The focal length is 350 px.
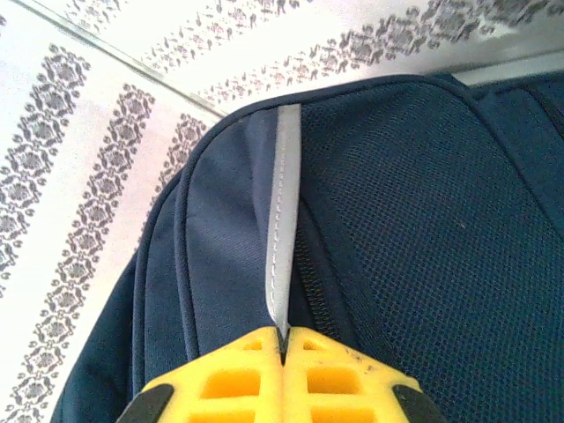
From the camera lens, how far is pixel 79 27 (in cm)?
62.5

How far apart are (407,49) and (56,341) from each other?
0.796 metres

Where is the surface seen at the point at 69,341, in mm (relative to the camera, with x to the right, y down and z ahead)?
(-428, 254, 689)

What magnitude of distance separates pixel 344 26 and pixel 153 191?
0.533m

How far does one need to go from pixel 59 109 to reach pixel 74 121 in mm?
30

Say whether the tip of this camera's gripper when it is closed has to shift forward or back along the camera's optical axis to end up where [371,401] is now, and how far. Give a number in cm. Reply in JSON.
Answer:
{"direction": "back", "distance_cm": 3.4}

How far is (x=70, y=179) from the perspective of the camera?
2.183 feet

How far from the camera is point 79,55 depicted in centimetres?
65.2

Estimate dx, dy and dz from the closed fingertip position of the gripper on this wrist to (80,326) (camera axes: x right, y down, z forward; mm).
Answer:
(-412, 192, 607)

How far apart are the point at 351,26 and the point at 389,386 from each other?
0.462 m

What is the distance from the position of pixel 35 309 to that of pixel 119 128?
1.269 ft

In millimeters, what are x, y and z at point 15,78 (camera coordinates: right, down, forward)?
(-462, -236, 594)

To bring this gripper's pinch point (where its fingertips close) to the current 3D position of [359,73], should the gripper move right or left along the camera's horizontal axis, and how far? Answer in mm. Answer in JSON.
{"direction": "right", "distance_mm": 117}

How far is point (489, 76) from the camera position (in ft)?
1.337

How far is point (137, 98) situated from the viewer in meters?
0.732

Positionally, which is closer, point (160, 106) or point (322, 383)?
point (322, 383)

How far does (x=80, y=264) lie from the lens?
691mm

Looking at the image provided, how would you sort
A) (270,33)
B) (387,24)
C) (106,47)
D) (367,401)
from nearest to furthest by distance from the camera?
(367,401)
(387,24)
(270,33)
(106,47)

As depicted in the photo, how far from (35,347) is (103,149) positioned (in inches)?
15.86

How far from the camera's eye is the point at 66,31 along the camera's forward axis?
0.621m

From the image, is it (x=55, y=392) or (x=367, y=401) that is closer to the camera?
(x=367, y=401)

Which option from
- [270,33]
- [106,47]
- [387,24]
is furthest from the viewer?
[106,47]

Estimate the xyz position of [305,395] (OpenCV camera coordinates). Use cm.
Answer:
(0.4, 3.2, 6.1)

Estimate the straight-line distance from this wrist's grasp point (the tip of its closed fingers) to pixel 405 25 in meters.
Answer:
0.429

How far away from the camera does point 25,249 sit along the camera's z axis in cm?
62.9

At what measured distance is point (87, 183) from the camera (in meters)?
0.686

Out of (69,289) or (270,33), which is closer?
(270,33)
